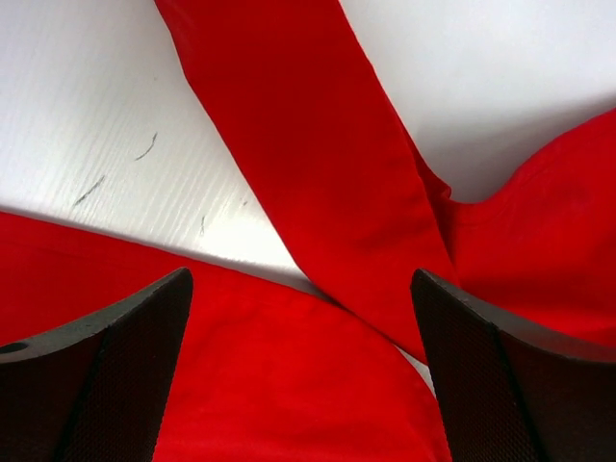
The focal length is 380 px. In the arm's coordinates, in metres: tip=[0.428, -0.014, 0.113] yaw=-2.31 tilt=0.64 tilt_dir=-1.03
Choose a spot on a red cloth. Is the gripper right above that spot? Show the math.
Red cloth: at (285, 377)
Spot straight below the gripper: (271, 224)
Gap right in the image: about 0.009 m
Gap up in the image: about -0.119 m
Image right, in the arm's axes = (cos(yaw), sin(yaw)) = (cos(-2.31), sin(-2.31)) = (-0.674, -0.739)
Image up, in the arm's axes = (-sin(yaw), cos(yaw)) = (0.739, -0.674)
Move = gap right * image right + gap up * image up = 0.009 * (-0.674, -0.739) + (-0.119) * (0.739, -0.674) = (-0.094, 0.074) m
Goal = tip + move = (0.428, -0.014) + (-0.094, 0.074) = (0.334, 0.060) m
Distance to move = sqrt((-0.094)^2 + 0.074^2) = 0.120 m
Lined up (within 0.02 m)? 0.120 >= 0.02, so no
